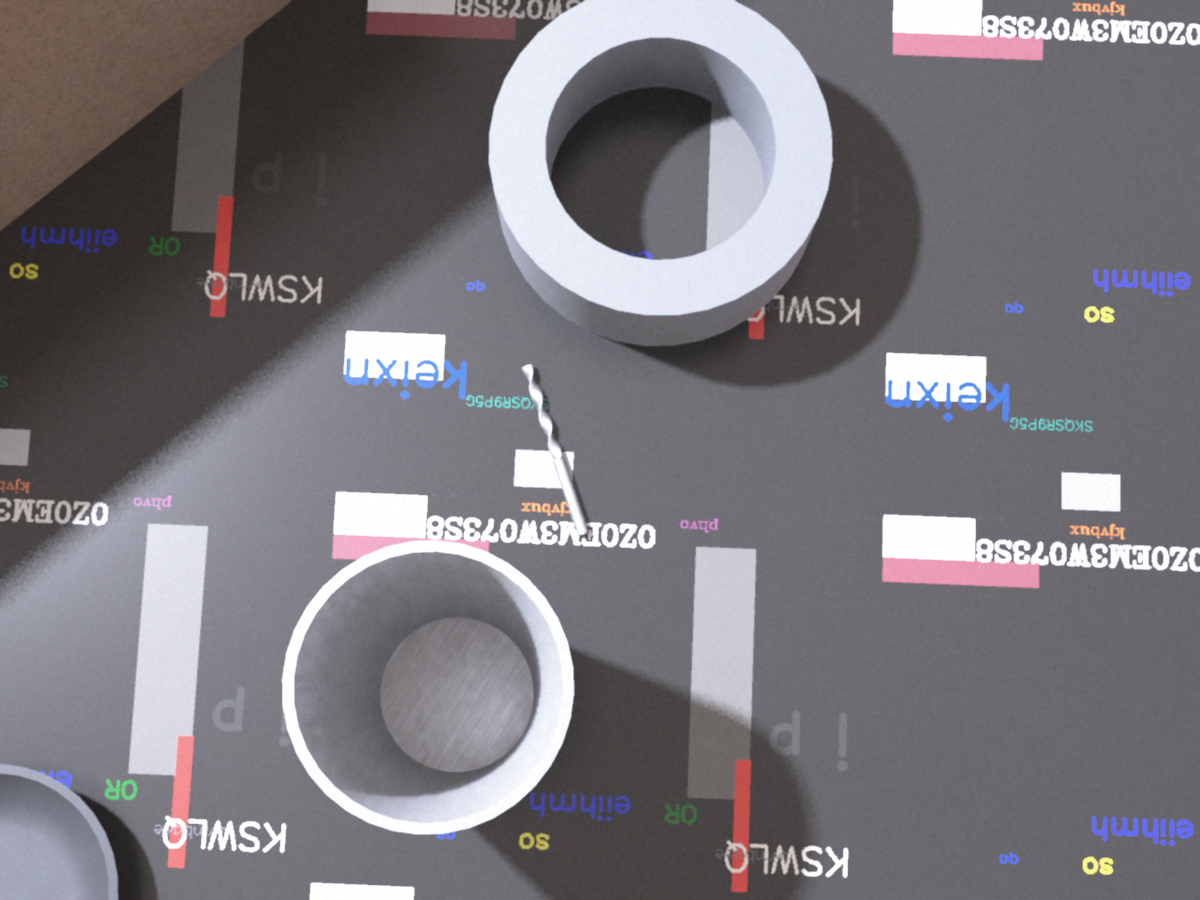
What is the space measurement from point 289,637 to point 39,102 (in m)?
0.195

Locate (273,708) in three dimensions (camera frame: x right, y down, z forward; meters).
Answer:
(-0.111, 0.088, 0.638)

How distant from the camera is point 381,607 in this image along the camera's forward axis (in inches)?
23.08

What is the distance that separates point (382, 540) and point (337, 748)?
0.341 ft

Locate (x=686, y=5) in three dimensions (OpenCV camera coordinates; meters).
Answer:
(0.029, -0.148, 0.625)

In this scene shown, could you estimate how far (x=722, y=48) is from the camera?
0.623 meters

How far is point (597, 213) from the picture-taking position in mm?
664

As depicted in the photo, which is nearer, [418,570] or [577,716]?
[418,570]

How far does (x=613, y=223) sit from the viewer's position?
0.663m

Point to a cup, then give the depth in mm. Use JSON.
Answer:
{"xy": [428, 687], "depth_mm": 635}

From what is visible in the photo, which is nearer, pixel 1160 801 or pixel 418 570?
pixel 418 570

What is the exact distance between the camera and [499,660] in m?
0.636

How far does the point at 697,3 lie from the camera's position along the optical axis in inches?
24.62

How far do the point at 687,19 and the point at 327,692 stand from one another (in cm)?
25.0

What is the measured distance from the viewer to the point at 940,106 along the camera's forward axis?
0.669 m

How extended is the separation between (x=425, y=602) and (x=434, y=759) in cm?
6.0

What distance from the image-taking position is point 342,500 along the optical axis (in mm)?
649
